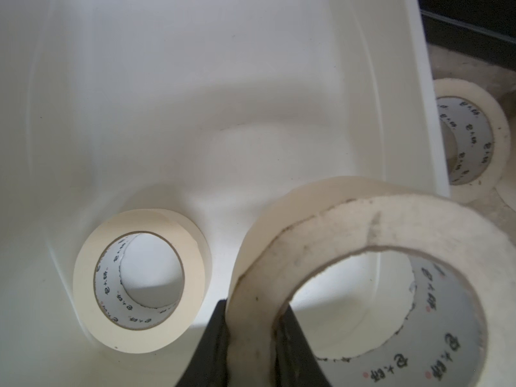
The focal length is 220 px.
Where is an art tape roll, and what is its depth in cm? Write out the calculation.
Pixel: (135, 328)
Endpoints: (74, 273), (205, 287)
Apparent size = √((205 − 74)² + (287 − 273)²) = 132 px
True size ≈ 11.6 cm
Depth = focal length × true size / apparent size = 220 × 11.6 / 132 = 19.3 cm
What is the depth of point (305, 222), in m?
0.071
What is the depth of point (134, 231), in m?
0.195
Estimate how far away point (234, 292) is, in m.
0.075
